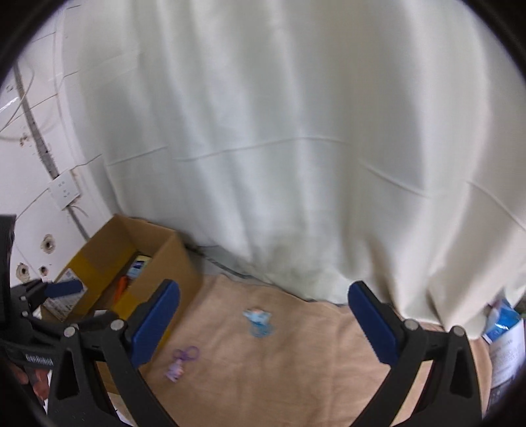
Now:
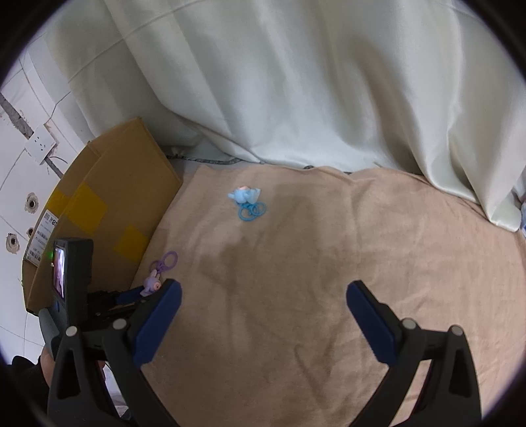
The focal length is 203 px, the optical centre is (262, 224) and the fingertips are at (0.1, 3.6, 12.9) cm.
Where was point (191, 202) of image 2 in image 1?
[211, 308]
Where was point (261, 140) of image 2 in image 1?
[275, 270]
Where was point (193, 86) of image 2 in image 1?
[227, 223]
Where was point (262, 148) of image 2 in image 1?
[274, 275]
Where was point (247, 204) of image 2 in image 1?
[259, 323]
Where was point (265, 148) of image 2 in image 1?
[277, 276]
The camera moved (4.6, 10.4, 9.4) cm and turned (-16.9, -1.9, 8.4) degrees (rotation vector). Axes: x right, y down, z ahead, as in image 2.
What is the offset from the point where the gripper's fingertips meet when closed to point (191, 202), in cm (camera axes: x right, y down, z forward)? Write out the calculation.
Same point in image 1: (211, 308)
Lens distortion: too large to triangulate
Depth ≈ 32.2 cm
Right of the camera ≈ -11.8 cm
Down from the camera ≈ -3.6 cm
Offset = (right, down, depth) - fingertips = (-11.8, -3.6, 32.2) - (0.1, 3.6, 12.9) = (-11.9, -7.2, 19.3) cm
If I closed now, would that point be between the fingertips? no
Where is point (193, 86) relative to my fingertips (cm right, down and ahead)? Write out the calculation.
Same point in image 1: (227, 223)
Lens distortion: too large to triangulate
Depth ≈ 22.5 cm
Right of the camera ≈ -9.7 cm
Down from the camera ≈ -19.5 cm
Offset = (right, down, depth) - fingertips = (-9.7, -19.5, 22.5) - (0.1, 3.6, 12.9) = (-9.8, -23.1, 9.6) cm
If I closed now, would that point be between the fingertips? no
